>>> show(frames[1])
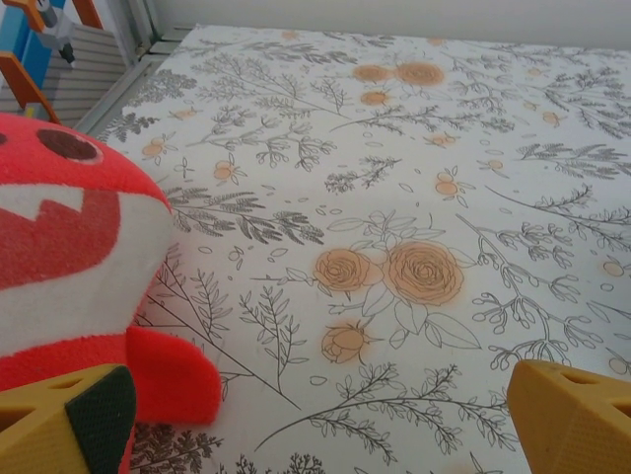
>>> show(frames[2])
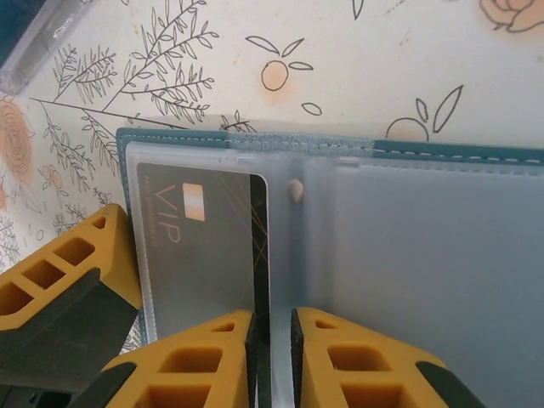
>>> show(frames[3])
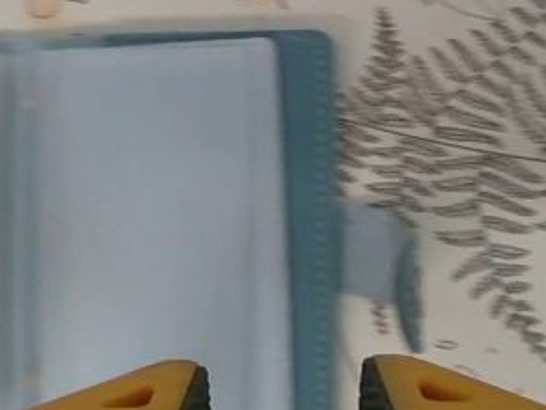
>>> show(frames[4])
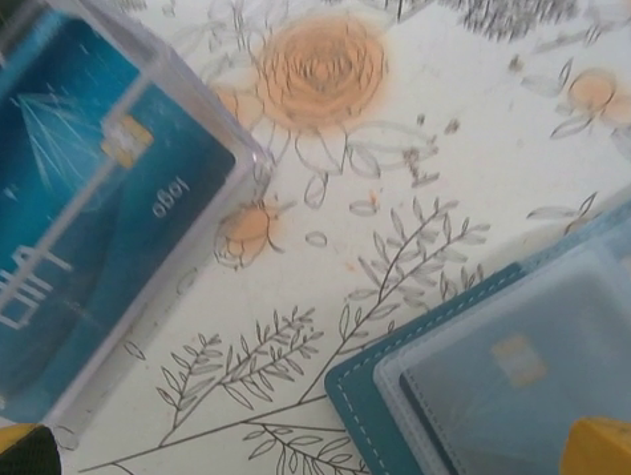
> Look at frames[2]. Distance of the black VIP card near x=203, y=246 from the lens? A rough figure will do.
0.11 m.
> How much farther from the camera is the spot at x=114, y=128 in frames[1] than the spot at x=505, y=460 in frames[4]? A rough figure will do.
0.16 m.
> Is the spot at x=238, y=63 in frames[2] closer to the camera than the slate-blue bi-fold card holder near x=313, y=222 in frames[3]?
Yep.
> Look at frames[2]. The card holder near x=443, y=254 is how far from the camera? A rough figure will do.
0.08 m.
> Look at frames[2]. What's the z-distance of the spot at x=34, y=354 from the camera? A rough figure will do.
0.09 m.
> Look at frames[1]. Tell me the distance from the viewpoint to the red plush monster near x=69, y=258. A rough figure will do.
0.12 m.
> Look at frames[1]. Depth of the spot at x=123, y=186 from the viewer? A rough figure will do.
0.15 m.
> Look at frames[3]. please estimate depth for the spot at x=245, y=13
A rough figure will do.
0.18 m.
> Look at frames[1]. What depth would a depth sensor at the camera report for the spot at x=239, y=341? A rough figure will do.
0.18 m.
